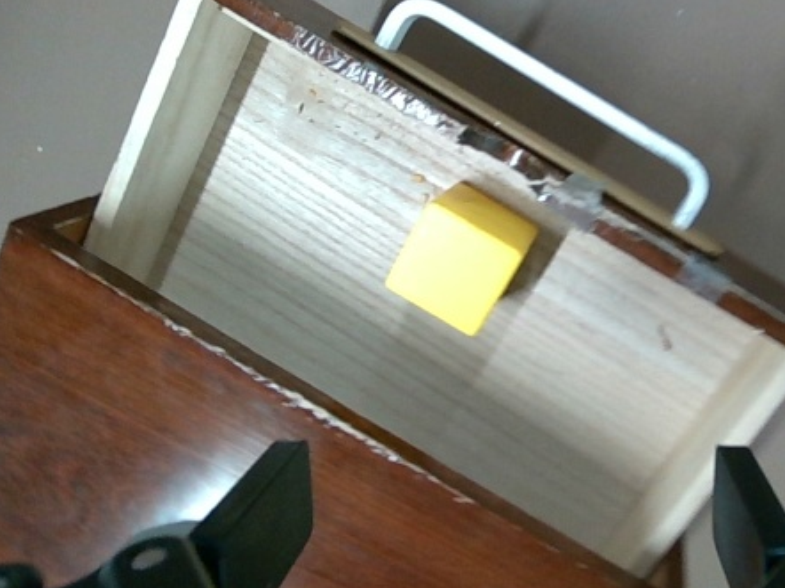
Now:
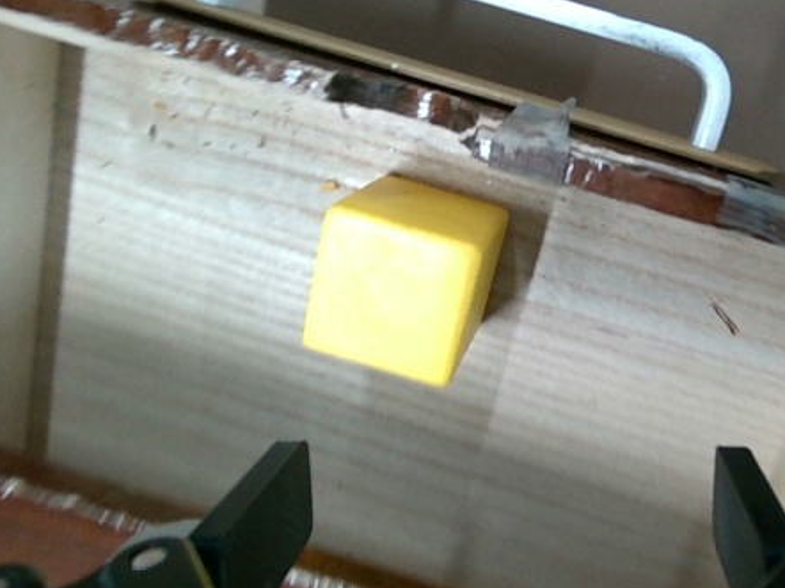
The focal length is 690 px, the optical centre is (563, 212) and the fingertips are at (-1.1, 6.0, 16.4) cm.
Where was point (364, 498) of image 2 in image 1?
[377, 401]
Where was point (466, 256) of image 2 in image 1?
[511, 257]
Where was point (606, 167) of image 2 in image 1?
[617, 229]
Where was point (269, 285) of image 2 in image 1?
[353, 235]
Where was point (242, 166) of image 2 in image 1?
[358, 148]
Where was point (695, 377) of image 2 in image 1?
[634, 372]
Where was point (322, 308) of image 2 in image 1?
[405, 267]
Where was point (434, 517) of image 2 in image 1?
[423, 427]
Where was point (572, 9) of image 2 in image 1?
[613, 113]
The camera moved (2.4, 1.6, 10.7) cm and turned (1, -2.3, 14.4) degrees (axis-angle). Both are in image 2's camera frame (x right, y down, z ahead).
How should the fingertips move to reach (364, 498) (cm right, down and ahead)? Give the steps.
In image 1: (377, 401)
Lens distortion: small
Corrected for the turn = (377, 401) rotated by (-1, 2.3, -14.4) degrees = (459, 449)
Disparity in x = 459 - 364 = 95 px
Pixels from centre = 459 - 563 = -104 px
Depth = (focal length * move right - pixels from centre * move ahead) / disparity = (690 * 2.4 - (-104) * 10.7) / 95 = (1656 - (-1112.8)) / 95 = 2768.8 / 95 = 29.1 cm
Right of the camera = (x - centre x) * depth / focal length = (364 - 563) * 29.1 / 690 = -8.4 cm
Down from the camera = (y - centre y) * depth / focal length = (498 - 212) * 29.1 / 690 = 12.1 cm
Offset = (right, down, depth) - fingertips = (-8.4, 12.1, 29.1) - (-1.1, 6.0, 16.4) = (-7.3, 6.1, 12.7) cm
Would the fingertips close on that exact spot? no
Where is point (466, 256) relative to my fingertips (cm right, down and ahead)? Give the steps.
In image 1: (511, 257)
Lens distortion: small
Corrected for the turn = (511, 257) rotated by (-1, 2.3, -14.4) degrees = (553, 277)
Disparity in x = 553 - 466 = 87 px
Pixels from centre = 553 - 563 = -10 px
Depth = (focal length * move right - pixels from centre * move ahead) / disparity = (690 * 2.4 - (-10) * 10.7) / 87 = (1656 - (-107)) / 87 = 1763 / 87 = 20.3 cm
Right of the camera = (x - centre x) * depth / focal length = (466 - 563) * 20.3 / 690 = -2.9 cm
Down from the camera = (y - centre y) * depth / focal length = (256 - 212) * 20.3 / 690 = 1.3 cm
Offset = (right, down, depth) - fingertips = (-2.9, 1.3, 20.3) - (-1.1, 6.0, 16.4) = (-1.8, -4.7, 3.9) cm
Would the fingertips close on that exact spot? no
